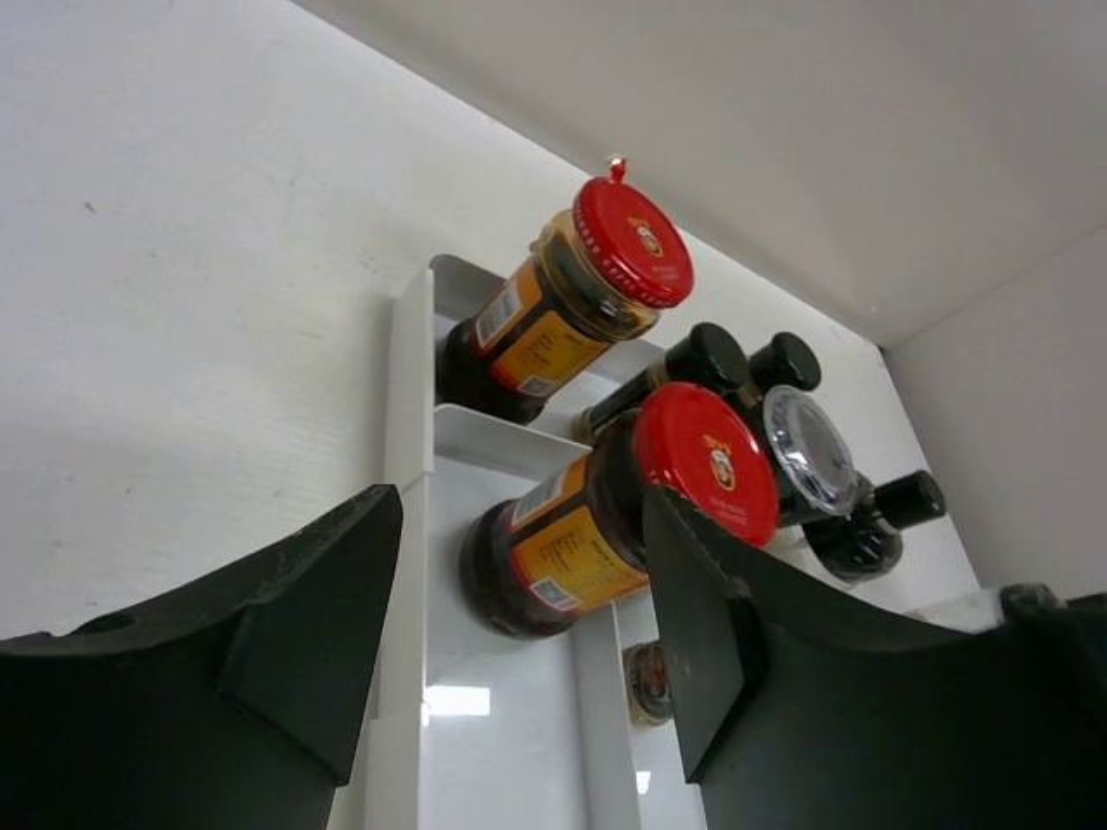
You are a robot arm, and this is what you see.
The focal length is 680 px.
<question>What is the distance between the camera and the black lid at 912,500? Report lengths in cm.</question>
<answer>31.9 cm</answer>
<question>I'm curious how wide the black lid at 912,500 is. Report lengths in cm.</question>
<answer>2.8 cm</answer>
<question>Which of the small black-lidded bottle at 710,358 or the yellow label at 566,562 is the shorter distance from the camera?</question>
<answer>the yellow label</answer>
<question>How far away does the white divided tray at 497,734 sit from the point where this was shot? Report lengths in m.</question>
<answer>0.287 m</answer>
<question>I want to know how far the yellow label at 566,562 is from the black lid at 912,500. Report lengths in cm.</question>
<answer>17.8 cm</answer>
